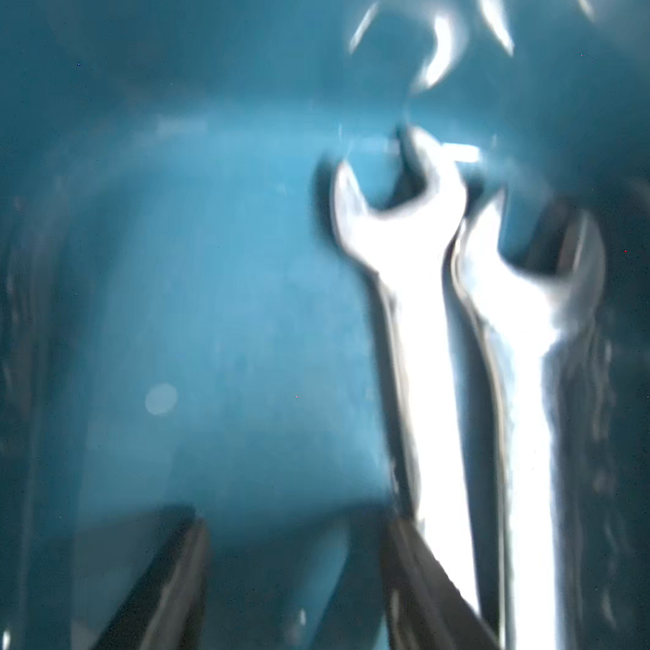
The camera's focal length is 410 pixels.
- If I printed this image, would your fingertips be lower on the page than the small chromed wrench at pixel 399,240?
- Yes.
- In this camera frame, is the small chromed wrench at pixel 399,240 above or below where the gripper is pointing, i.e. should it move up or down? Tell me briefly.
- Up in the wrist-cam view.
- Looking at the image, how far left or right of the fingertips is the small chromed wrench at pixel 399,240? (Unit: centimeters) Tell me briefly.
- That's 2.3 cm to the right.
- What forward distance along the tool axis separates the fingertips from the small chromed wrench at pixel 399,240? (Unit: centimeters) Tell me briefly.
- Something like 2.8 cm.
